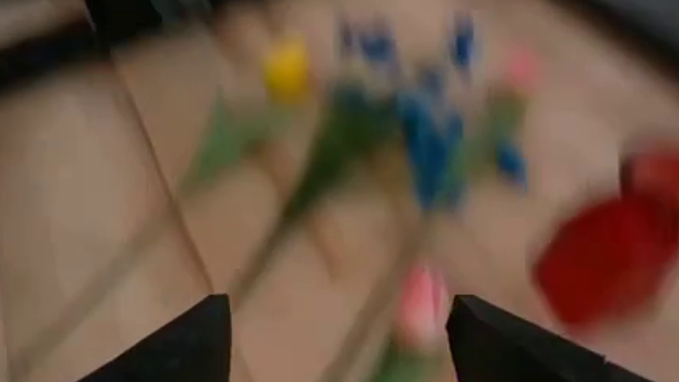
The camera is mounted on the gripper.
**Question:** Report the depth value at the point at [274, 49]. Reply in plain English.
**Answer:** Relative to the camera, the point at [274, 49] sits at a depth of 0.444 m.

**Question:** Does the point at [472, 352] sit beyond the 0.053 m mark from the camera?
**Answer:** yes

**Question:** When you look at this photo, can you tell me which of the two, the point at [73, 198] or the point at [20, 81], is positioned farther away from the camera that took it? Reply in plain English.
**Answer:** Given the point at [73, 198] and the point at [20, 81], the farther one from the lens is the point at [20, 81].

